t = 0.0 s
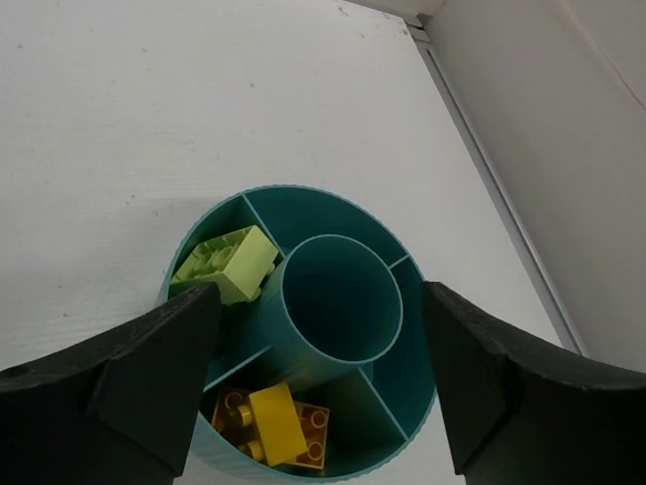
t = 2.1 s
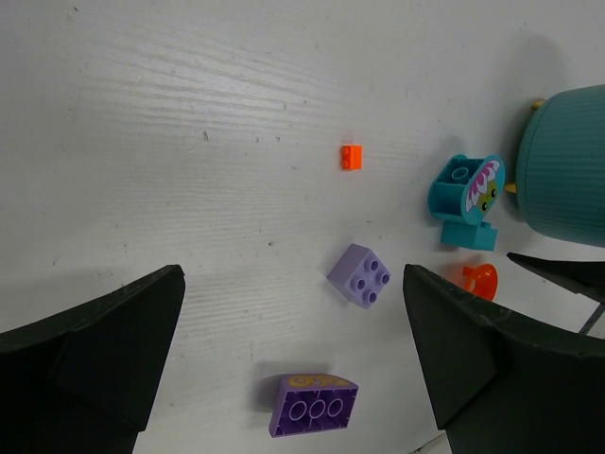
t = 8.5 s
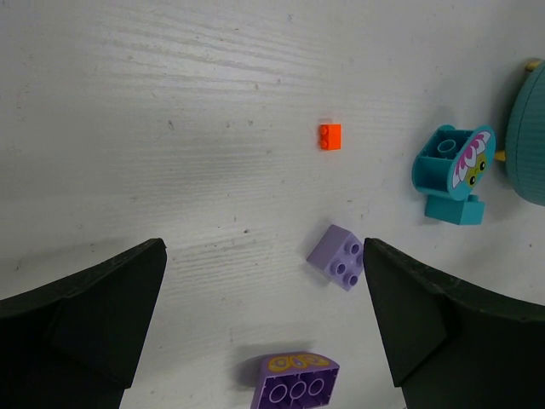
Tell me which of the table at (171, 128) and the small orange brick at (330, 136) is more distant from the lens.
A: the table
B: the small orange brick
B
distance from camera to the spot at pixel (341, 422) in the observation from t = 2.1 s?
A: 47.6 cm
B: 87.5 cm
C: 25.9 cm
C
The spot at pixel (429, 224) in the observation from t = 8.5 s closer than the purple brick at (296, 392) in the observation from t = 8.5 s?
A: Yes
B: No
B
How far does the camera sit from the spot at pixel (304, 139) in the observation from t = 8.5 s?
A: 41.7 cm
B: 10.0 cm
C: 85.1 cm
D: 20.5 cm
D
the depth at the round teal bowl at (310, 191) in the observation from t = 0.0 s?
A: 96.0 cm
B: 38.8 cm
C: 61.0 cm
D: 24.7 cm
D
